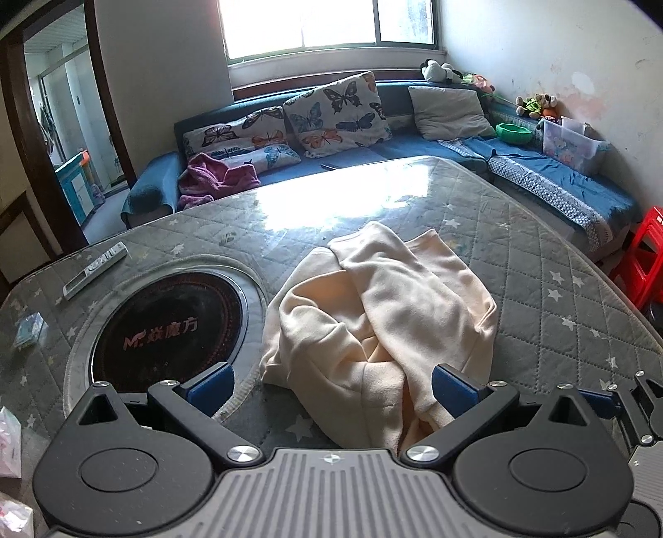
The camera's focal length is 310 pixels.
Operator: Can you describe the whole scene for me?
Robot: A robot's gripper arms reach over a table with a grey, star-patterned quilted cover, where a crumpled cream garment lies. Behind it, a blue sofa with cushions runs beneath a bright window and along the right-hand wall. Soft toys and a clear plastic bin sit toward the far right, and a doorway opens on the left.
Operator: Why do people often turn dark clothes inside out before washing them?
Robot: To help reduce fading.
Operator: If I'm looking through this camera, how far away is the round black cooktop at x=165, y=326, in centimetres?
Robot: 34.0 centimeters
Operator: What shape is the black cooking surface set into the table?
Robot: It is round.
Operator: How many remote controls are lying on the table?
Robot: There is one remote control on the table.
